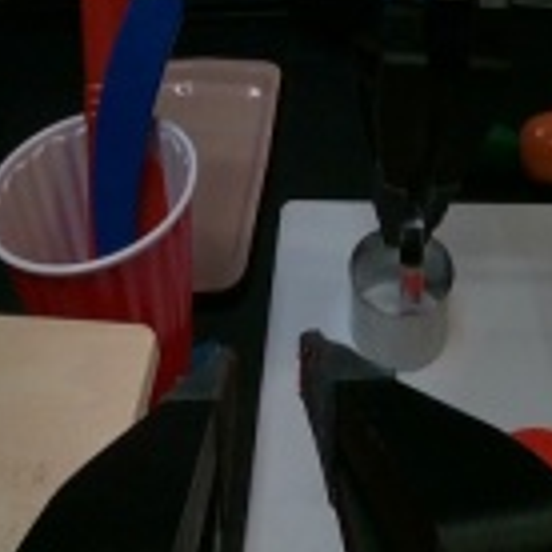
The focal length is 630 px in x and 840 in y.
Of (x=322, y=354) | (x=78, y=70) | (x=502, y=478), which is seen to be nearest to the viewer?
(x=502, y=478)

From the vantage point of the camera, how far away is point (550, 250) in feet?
1.231

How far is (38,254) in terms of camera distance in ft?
0.972

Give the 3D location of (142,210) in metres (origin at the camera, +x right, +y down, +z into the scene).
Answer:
(-0.066, -0.024, 0.307)

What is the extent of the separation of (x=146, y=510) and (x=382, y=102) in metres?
0.202

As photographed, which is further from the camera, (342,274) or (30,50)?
(30,50)

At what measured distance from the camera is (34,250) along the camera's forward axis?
29.4cm

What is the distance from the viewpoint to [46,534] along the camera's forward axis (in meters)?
0.076

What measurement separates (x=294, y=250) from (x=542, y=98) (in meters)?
0.222

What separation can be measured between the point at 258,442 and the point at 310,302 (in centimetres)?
7.9

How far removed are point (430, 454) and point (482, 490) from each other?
1.0 cm

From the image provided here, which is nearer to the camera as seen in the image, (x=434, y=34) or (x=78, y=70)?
(x=434, y=34)

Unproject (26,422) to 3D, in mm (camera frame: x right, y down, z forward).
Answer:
(-82, 36, 201)

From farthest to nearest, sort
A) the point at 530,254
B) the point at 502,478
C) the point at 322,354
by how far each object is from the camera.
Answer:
the point at 530,254 → the point at 322,354 → the point at 502,478

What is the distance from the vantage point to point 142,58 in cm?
28.4

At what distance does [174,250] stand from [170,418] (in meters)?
0.162

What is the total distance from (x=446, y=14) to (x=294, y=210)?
19.0 centimetres

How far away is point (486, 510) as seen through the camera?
76mm

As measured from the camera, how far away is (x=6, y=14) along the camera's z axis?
62.2 centimetres

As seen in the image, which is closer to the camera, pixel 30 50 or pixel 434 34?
pixel 434 34

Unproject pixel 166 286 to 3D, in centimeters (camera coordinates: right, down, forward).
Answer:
(-4.7, 0.3, 26.8)

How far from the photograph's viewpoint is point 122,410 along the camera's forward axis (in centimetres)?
20.1

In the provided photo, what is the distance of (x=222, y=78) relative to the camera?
0.520 m
